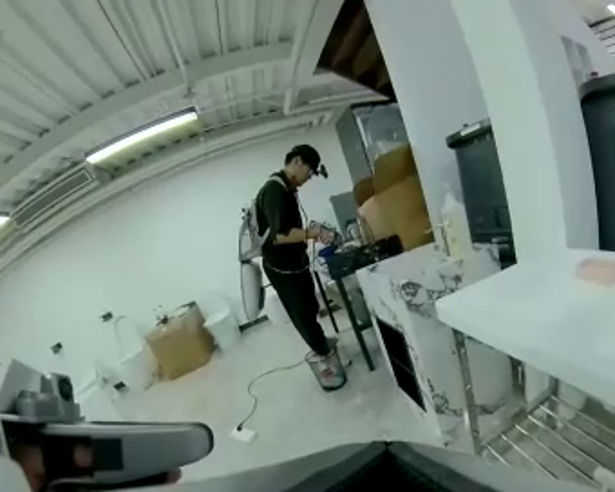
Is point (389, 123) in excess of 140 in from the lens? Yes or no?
no
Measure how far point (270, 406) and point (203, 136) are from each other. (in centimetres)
Around 334.3 cm, point to point.
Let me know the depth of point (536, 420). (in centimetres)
It's 72.8 cm away.
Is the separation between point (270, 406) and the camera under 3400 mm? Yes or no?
yes
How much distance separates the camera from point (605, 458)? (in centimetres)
Depth: 40.3 cm.
